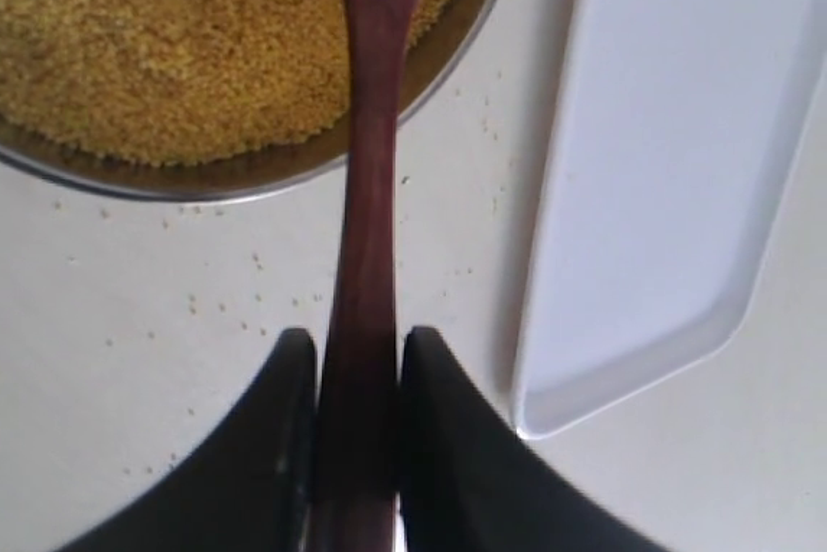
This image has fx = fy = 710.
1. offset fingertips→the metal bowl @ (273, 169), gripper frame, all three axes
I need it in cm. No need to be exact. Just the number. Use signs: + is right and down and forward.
[-2, -2, 4]
